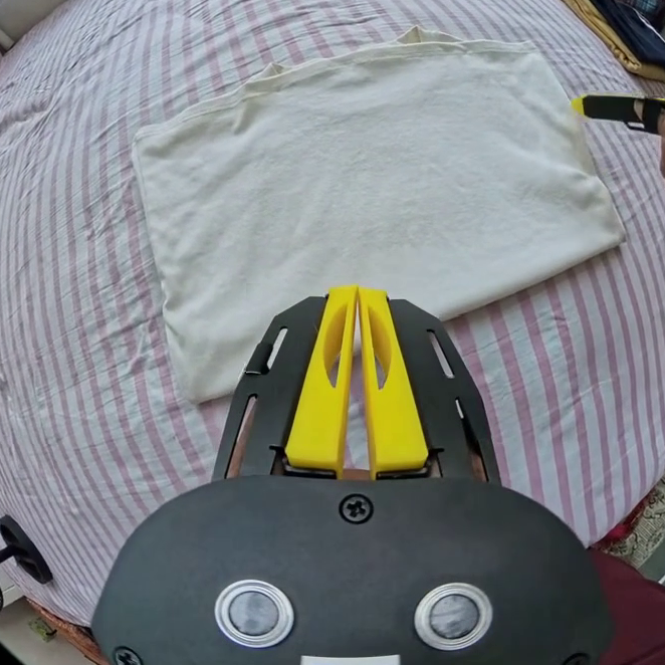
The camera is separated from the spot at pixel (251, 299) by 8.4 inches.
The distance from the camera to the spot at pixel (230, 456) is 2.7 inches.
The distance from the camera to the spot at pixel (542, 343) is 8.1 inches.
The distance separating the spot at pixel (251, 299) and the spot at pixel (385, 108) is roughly 8.2 inches.
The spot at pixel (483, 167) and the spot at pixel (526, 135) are 2.8 inches apart.
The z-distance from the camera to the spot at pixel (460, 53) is 7.3 inches.
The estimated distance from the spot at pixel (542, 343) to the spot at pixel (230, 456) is 9.8 inches.
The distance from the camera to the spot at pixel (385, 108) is 7.9 inches.
